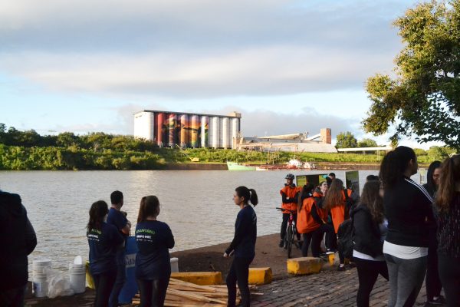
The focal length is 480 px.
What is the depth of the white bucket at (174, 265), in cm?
837.9
